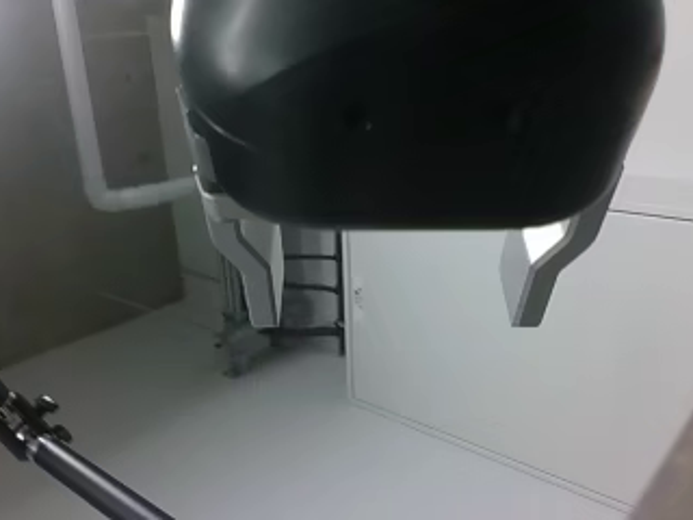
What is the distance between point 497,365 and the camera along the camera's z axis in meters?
1.588

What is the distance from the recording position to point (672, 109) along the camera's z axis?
128.4 centimetres

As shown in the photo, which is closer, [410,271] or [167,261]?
[410,271]

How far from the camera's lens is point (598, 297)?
1380 millimetres

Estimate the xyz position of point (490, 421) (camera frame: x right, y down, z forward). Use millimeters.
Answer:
(362, 405, 1641)

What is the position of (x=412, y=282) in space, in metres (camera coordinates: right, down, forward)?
(0.171, 0.059, 1.694)

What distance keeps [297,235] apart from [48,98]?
0.968 meters

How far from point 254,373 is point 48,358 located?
77.3 centimetres

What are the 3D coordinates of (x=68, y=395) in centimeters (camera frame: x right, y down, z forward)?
(-88.1, 42.9, 208.1)

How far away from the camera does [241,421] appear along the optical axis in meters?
1.891

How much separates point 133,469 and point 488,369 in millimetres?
948

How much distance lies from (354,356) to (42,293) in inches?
47.39

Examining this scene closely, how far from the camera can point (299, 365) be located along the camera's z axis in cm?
220.5

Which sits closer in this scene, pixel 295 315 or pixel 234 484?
pixel 234 484

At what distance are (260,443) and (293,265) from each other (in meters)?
0.636

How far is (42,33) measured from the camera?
220.1 centimetres

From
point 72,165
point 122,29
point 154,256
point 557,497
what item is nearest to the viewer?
point 557,497

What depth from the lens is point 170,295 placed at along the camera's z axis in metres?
2.770

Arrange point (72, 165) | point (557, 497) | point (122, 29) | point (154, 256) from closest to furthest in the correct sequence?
point (557, 497)
point (122, 29)
point (72, 165)
point (154, 256)

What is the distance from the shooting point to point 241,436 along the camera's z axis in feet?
5.970

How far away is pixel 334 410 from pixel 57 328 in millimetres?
1154

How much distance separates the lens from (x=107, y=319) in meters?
2.564
